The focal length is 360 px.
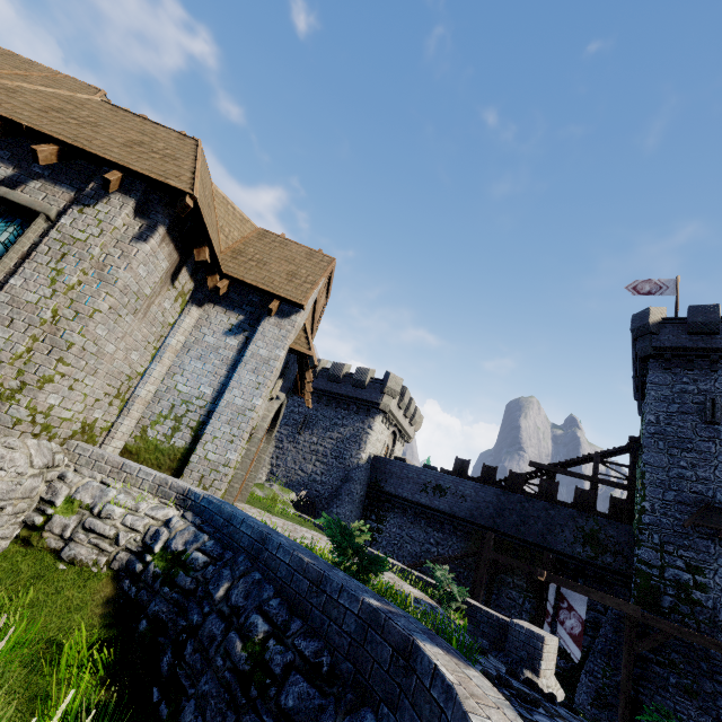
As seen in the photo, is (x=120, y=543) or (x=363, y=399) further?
(x=363, y=399)

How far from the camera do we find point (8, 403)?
20.2ft

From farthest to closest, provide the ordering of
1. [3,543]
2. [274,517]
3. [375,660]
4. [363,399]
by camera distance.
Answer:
[363,399], [274,517], [3,543], [375,660]

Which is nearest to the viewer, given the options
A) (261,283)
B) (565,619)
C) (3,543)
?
(3,543)

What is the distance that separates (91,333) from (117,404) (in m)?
2.50

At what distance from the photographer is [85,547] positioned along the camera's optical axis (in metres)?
6.18

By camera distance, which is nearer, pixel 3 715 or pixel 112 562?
pixel 3 715

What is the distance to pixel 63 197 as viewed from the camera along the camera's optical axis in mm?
7492

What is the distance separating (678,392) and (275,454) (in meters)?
28.8

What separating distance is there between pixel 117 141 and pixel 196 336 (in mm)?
4837

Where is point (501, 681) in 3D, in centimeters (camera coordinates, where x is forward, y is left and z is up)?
(483, -188, -430)

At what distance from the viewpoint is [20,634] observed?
16.9ft

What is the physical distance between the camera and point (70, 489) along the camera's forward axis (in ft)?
22.1

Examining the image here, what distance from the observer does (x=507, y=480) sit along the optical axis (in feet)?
87.0

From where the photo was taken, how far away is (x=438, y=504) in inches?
1032

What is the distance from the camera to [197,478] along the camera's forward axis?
29.0 ft

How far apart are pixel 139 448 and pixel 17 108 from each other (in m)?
7.92

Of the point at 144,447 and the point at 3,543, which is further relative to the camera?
the point at 144,447

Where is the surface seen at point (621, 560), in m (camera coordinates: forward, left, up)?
(20.19, -14.54, -11.13)

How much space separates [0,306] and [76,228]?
1.95 meters

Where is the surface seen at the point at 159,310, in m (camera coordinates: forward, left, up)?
(8.92, 4.98, 1.24)

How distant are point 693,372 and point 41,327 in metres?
28.8

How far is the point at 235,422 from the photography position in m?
9.38
